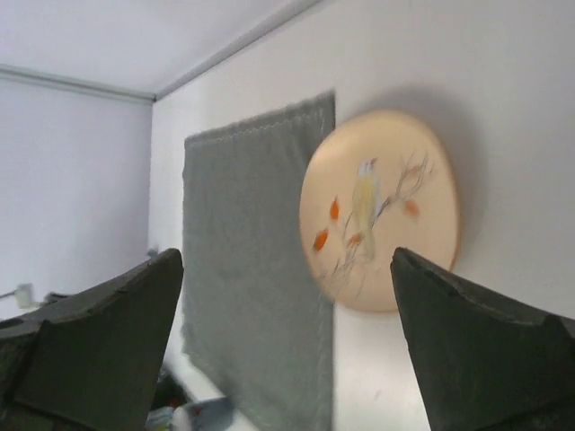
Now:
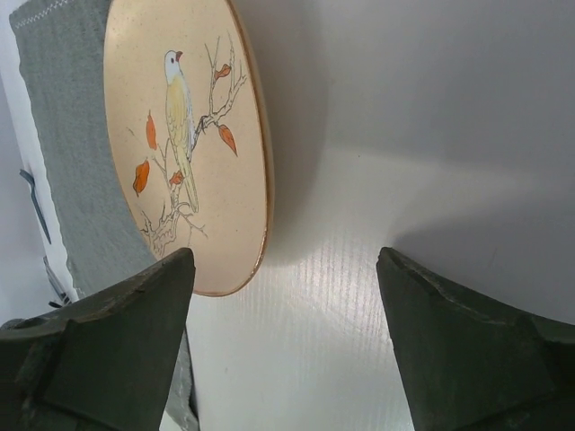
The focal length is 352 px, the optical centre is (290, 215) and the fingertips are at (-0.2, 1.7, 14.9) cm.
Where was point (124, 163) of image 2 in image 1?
[308, 231]
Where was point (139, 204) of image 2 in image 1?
[317, 258]
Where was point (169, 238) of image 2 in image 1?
[343, 281]
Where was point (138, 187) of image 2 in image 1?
[317, 247]
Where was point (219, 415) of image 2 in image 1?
out of view
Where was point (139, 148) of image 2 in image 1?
[322, 220]
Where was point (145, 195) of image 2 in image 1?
[323, 252]
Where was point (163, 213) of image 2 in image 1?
[338, 263]
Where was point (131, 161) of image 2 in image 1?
[314, 229]
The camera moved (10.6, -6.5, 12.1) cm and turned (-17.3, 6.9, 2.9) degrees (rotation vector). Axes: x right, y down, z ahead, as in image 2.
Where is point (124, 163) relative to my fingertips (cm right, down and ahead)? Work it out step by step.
In image 1: (308, 231)
Lens distortion: small
With the camera's turn undone = (308, 231) rotated by (17.3, -6.9, -2.9) degrees = (263, 123)
Parallax in x = 263 - 124 = 139 px
Pixels from centre = 263 - 290 = -27 px
Depth = (focal length × move right - pixels from centre × move ahead) / parallax = (352 × 10.6 - (-27) × 12.1) / 139 = (3731.2 - (-326.7)) / 139 = 4057.9 / 139 = 29.2 cm
Right of the camera = (x - centre x) × depth / focal length = (124 - 290) × 29.2 / 352 = -13.8 cm
Down from the camera = (y - centre y) × depth / focal length = (163 - 215) × 29.2 / 352 = -4.3 cm
From the fingertips = (right, down, depth) - fingertips = (-13.8, -4.3, 29.2) - (-0.2, 1.7, 14.9) = (-13.6, -6.0, 14.3) cm
Would closing now pinch that exact spot? no
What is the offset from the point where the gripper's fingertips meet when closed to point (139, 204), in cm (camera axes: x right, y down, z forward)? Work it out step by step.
In image 1: (317, 258)
Lens distortion: small
With the camera's turn undone = (317, 258) rotated by (17.3, -6.9, -2.9) degrees = (274, 150)
Parallax in x = 274 - 139 = 135 px
Pixels from centre = 274 - 290 = -16 px
Depth = (focal length × move right - pixels from centre × move ahead) / parallax = (352 × 10.6 - (-16) × 12.1) / 135 = (3731.2 - (-193.6)) / 135 = 3924.8 / 135 = 29.1 cm
Right of the camera = (x - centre x) × depth / focal length = (139 - 290) × 29.1 / 352 = -12.5 cm
Down from the camera = (y - centre y) × depth / focal length = (204 - 215) × 29.1 / 352 = -0.9 cm
From the fingertips = (right, down, depth) - fingertips = (-12.5, -0.9, 29.1) - (-0.2, 1.7, 14.9) = (-12.3, -2.6, 14.2) cm
Would closing now pinch that exact spot? no
